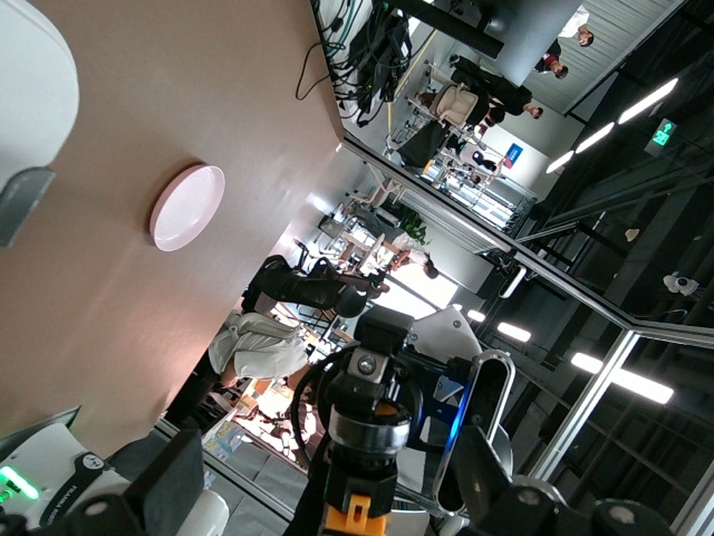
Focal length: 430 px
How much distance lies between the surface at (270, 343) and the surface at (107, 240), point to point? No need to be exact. 1760 mm.
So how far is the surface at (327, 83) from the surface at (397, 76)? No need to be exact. 338 mm.
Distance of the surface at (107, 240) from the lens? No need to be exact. 661 mm.
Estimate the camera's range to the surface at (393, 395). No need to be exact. 355 mm.
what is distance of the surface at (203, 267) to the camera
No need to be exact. 1056 mm.
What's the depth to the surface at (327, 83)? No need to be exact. 1072 mm.
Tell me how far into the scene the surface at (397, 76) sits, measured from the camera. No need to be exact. 1316 mm.
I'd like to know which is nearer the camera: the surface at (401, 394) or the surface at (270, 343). The surface at (401, 394).
